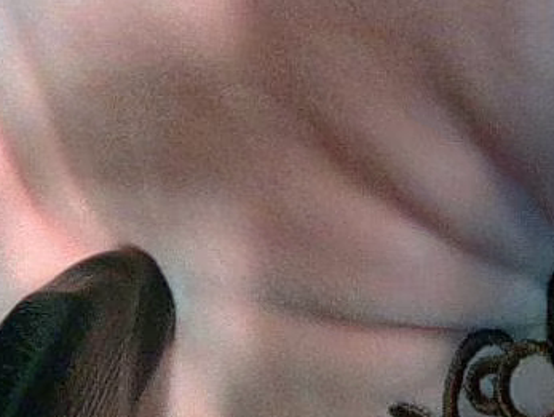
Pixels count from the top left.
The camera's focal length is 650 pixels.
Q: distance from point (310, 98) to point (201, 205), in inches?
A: Around 0.9 in.
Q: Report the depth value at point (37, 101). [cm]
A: I'd say 10.1 cm.
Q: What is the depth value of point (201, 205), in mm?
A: It's about 96 mm away.
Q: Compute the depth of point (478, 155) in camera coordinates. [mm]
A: The depth is 85 mm.
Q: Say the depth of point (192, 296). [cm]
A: Looks like 10.2 cm.
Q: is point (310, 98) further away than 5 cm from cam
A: yes
